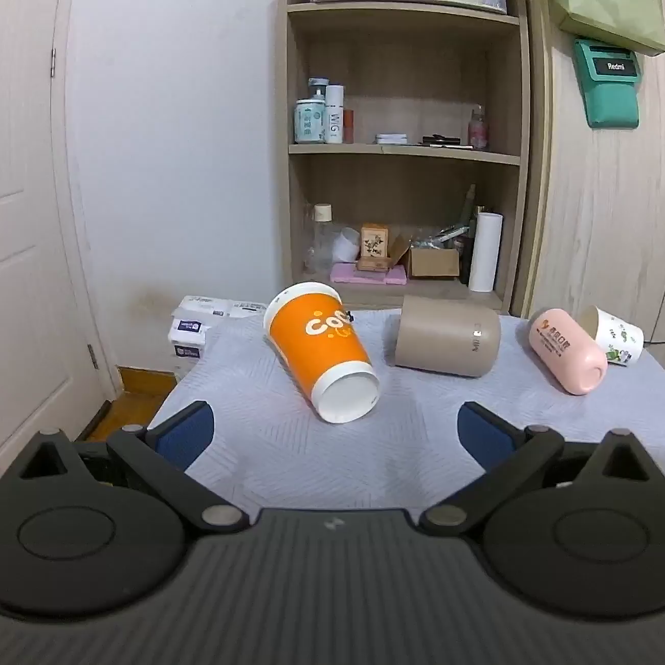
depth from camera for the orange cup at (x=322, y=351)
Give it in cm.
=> 31.9
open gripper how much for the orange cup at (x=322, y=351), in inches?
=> 2.8
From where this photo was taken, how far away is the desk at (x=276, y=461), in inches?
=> 10.9
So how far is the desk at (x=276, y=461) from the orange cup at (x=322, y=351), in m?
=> 0.099
